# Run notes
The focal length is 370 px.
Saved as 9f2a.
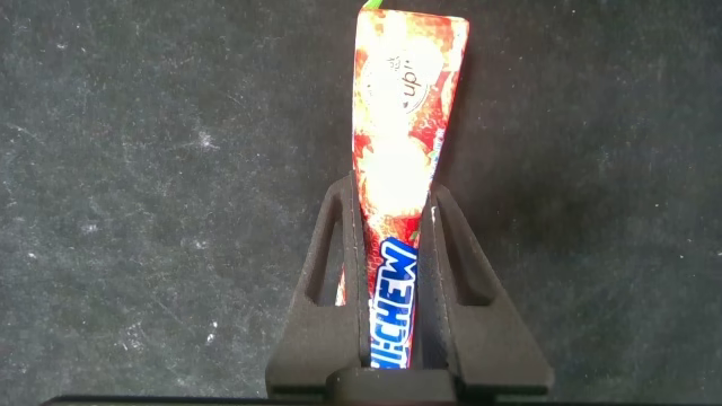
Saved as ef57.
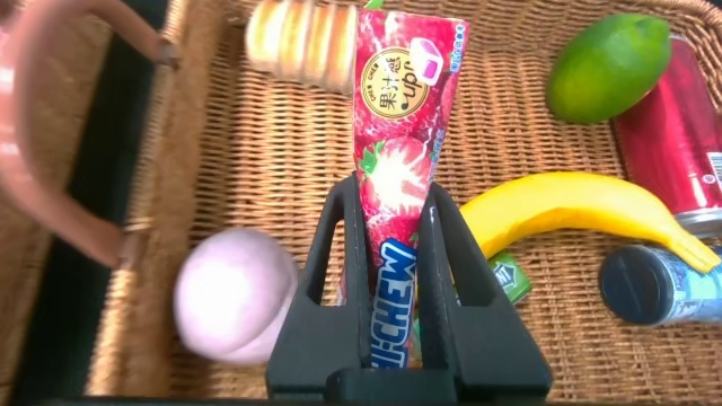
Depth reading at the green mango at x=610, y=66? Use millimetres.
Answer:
238 millimetres
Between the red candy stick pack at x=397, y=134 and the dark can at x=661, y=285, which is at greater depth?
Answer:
the dark can
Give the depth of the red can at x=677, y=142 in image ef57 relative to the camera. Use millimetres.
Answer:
249 millimetres
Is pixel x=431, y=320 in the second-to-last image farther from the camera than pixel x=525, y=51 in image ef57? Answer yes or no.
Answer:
no
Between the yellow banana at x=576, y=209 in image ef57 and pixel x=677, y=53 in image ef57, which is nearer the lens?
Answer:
the yellow banana at x=576, y=209 in image ef57
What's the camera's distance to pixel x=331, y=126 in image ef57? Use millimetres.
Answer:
268 millimetres
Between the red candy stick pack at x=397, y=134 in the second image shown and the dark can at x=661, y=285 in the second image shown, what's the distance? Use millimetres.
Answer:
206 millimetres
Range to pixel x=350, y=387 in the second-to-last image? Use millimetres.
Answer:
62 millimetres
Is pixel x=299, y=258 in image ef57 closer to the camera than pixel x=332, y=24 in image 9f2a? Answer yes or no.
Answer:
no
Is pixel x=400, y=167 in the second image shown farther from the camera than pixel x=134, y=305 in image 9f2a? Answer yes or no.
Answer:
no
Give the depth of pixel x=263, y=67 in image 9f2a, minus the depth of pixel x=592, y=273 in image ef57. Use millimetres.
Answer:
-146 millimetres
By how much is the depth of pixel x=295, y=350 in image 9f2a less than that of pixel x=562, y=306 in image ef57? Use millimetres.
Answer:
172 millimetres
